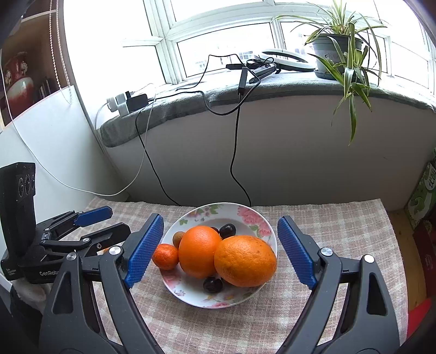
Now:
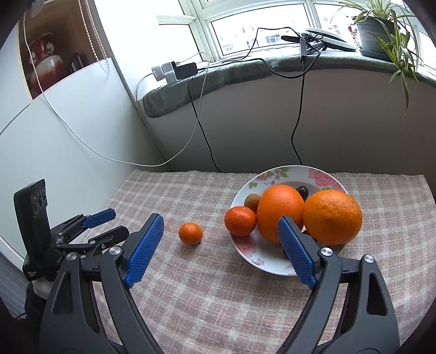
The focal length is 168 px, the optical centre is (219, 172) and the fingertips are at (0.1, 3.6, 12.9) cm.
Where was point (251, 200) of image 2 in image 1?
[176, 238]
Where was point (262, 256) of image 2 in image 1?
[184, 288]
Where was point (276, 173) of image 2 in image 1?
[206, 210]
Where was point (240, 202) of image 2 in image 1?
[168, 238]
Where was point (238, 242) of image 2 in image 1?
[165, 274]
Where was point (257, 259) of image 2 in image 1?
[179, 290]
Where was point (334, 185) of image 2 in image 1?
[261, 223]
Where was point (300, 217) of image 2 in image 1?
[211, 259]
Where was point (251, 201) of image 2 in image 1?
[177, 239]
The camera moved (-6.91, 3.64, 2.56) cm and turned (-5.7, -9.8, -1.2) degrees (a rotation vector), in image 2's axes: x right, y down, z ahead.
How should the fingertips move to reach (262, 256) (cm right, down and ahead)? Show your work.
Match in image 1: (184, 288)
Lens distortion: too large to triangulate
Estimated depth ~ 18.2 cm
Right of the camera ~ 5.3 cm
Down from the camera ~ 10.3 cm
From the fingertips = (right, down, depth) - fingertips = (5.3, 10.3, 18.2) - (0.1, 3.6, 12.9) = (5.2, 6.7, 5.3) cm
Between the fingers? no
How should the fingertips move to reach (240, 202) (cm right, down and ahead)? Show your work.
Match in image 1: (168, 238)
Lens distortion: too large to triangulate
Estimated depth ~ 25.2 cm
Right of the camera = (x - centre x) * depth / focal length = (240 - 219) * 25.2 / 168 = 3.1 cm
Down from the camera = (y - centre y) * depth / focal length = (202 - 172) * 25.2 / 168 = 4.5 cm
From the fingertips = (right, down, depth) - fingertips = (3.1, 4.5, 25.2) - (0.1, 3.6, 12.9) = (3.0, 0.9, 12.3) cm
Between the fingers? no
